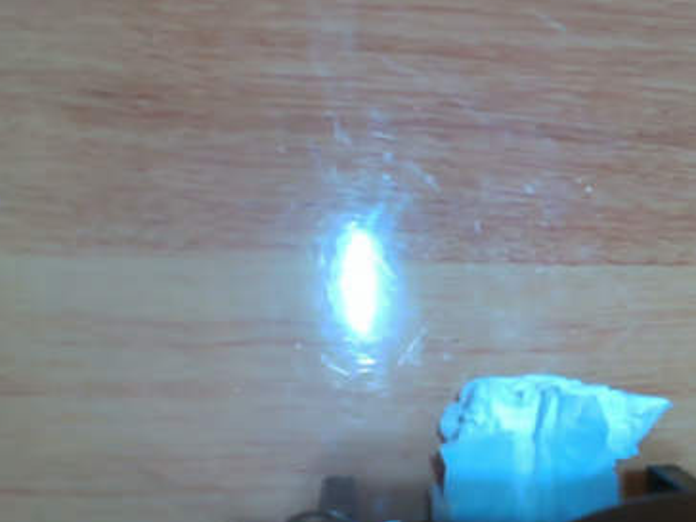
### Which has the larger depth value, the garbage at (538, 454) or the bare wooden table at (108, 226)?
the bare wooden table

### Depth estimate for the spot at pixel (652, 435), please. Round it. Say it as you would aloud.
twenty-two centimetres

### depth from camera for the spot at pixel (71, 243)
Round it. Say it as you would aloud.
twenty-three centimetres

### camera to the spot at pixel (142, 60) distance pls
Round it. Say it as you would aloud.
twenty-four centimetres

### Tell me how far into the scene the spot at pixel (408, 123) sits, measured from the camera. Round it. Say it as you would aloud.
twenty-three centimetres

